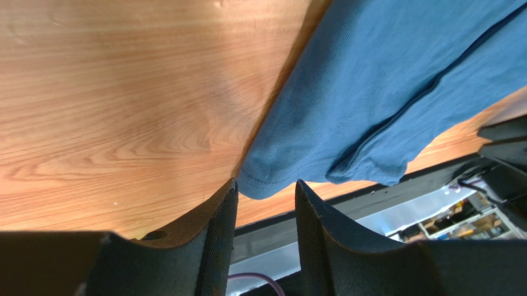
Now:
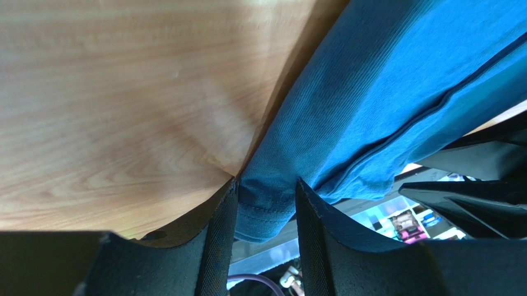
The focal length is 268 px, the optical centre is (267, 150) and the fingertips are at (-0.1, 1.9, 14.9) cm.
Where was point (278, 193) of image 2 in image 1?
[276, 170]
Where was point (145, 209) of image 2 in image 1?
[158, 185]
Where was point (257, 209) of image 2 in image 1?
[256, 180]
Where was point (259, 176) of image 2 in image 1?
[259, 156]
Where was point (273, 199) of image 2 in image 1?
[271, 175]
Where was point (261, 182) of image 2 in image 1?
[261, 161]
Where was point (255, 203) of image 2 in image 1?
[254, 176]
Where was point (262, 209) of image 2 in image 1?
[260, 181]
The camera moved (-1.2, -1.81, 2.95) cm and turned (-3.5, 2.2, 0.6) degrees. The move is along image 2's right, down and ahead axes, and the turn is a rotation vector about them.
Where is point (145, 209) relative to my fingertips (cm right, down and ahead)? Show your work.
Match in image 1: (158, 185)
Lens distortion: small
With the camera's turn undone = (158, 185) rotated by (3.5, -2.2, -0.6) degrees = (147, 170)
Disparity in y = 170 - 209 = -39 px
Pixels from centre = 170 - 150 = 20 px
Depth = (focal length · move down - pixels from centre · move ahead) / disparity = (268 · (-1.81) - 20 · 2.95) / (-39) = (-485.08 - 59) / (-39) = -544.08 / (-39) = 14.0 cm
Right of the camera = (x - centre x) · depth / focal length = (145 - 267) · 14.0 / 268 = -6.4 cm
Down from the camera = (y - centre y) · depth / focal length = (209 - 150) · 14.0 / 268 = 3.1 cm
Offset = (right, down, depth) - fingertips = (-6.4, 3.1, 14.0) - (-0.1, 1.9, 14.9) = (-6.3, 1.2, -0.9) cm
Between the fingers? no
